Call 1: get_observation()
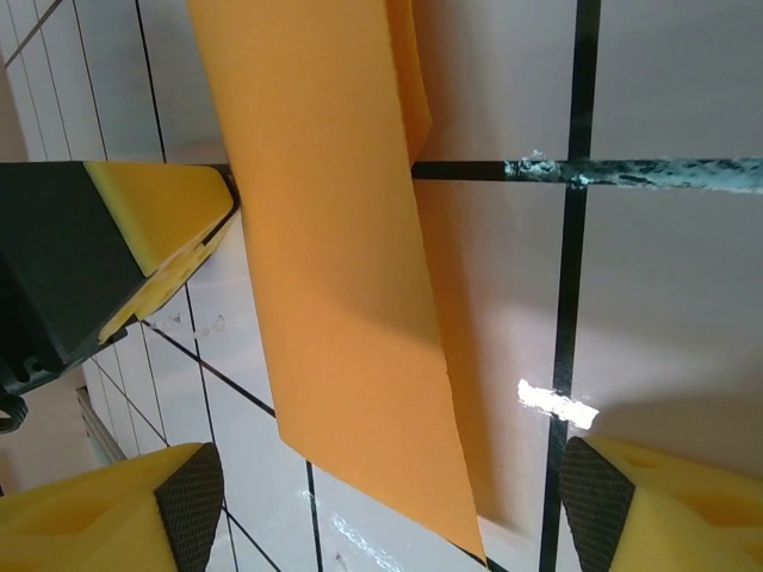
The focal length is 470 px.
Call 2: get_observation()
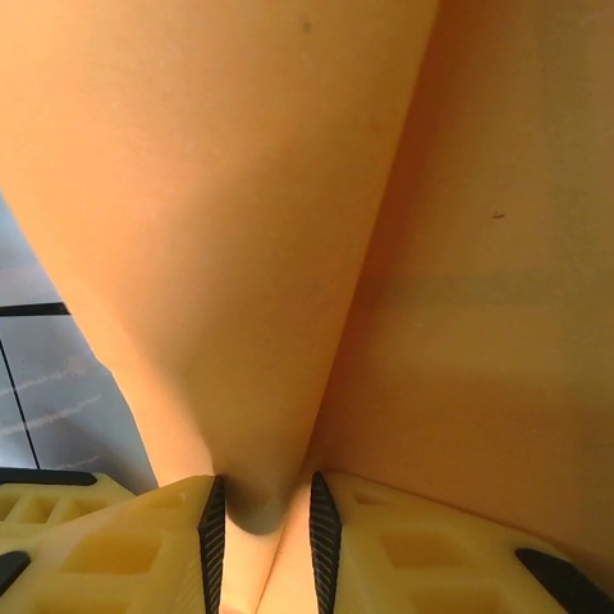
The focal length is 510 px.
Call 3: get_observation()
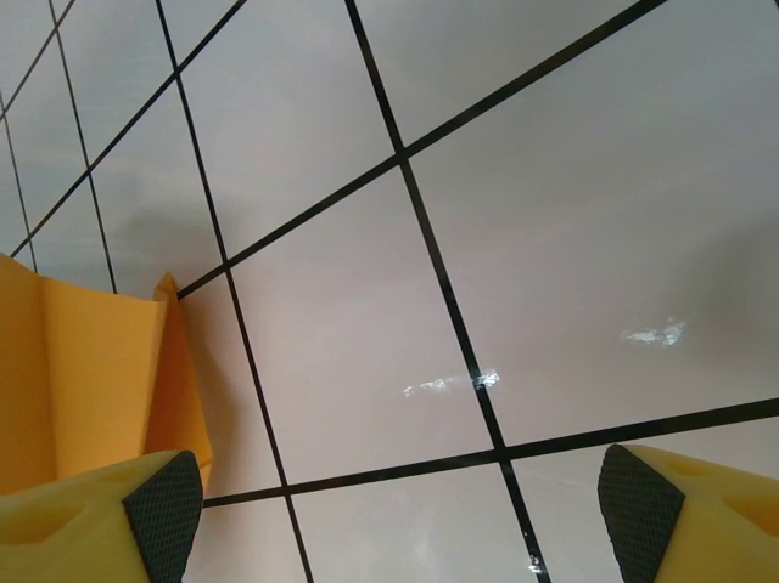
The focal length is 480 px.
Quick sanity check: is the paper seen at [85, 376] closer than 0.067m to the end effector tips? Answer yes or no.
no
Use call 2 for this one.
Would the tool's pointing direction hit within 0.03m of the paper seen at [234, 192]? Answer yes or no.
no
